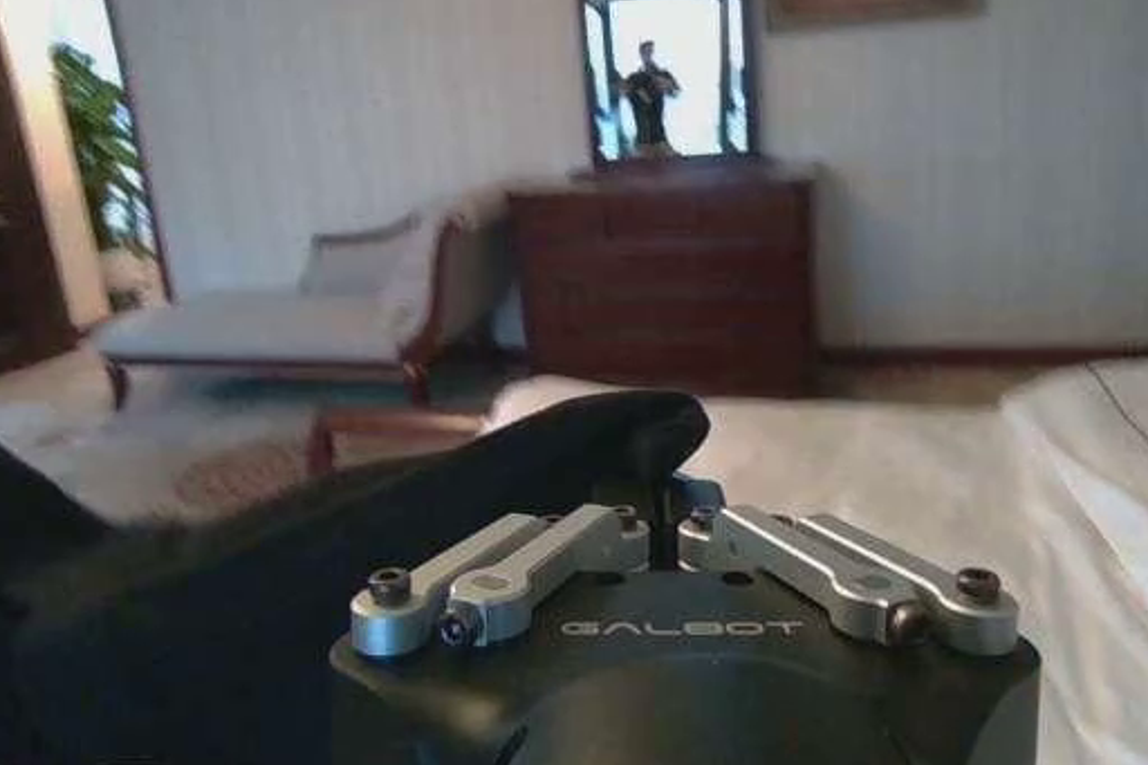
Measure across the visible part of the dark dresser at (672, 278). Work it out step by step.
Physical span ≈ 110.9 cm
Endpoints: (521, 278), (812, 278)
Span in pixels = 812 − 521 = 291 px
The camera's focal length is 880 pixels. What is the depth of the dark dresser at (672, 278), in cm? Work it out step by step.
Depth = focal length × physical span ÷ span in pixels = 880 × 110.9 ÷ 291 = 335.4 cm
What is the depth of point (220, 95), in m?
4.12
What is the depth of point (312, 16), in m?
3.89
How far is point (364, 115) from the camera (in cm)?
394.9
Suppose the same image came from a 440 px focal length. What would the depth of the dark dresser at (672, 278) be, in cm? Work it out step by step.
Depth = focal length × physical span ÷ span in pixels = 440 × 110.9 ÷ 291 = 167.7 cm
